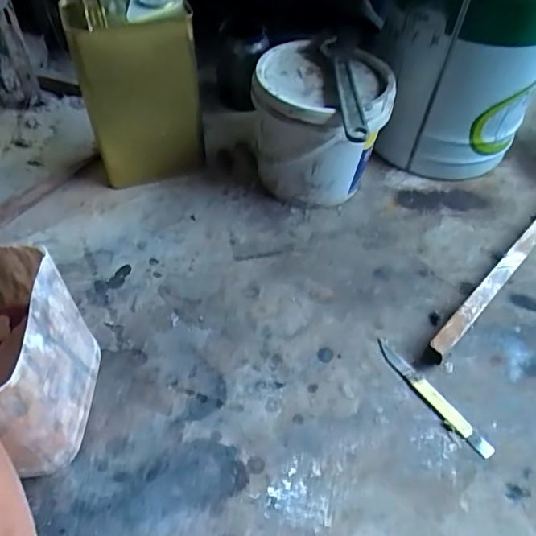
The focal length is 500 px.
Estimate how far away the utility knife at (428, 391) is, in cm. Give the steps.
Edge pixels: (378, 343), (491, 456)
Actual size across the view ≈ 19.4 cm
Size in the image = √((491 − 378)² + (456 − 343)²) = 160 px
Distance = focal length × actual size / size in the image = 500 × 19.4 / 160 = 60.6 cm
